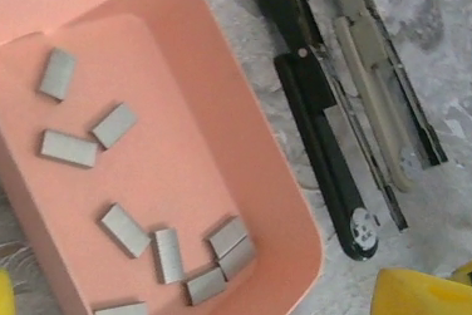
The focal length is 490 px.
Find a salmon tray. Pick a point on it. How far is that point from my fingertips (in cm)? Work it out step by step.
Where the fingertips would meet: pixel (192, 297), depth ≈ 9.3 cm
Salmon tray: pixel (18, 37), depth ≈ 23.6 cm
Ahead = object depth - fingertip depth = 23.6 - 9.3 = 14.3 cm
Right of the fingertips ≈ -8.2 cm
Down from the fingertips ≈ -7.1 cm
Distance = √(ahead² + right² + down²) = √(14.3² + (-8.2)² + (-7.1)²) = 17.9 cm
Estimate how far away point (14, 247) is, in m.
0.209
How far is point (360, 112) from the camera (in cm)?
39.9
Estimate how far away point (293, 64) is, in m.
0.341
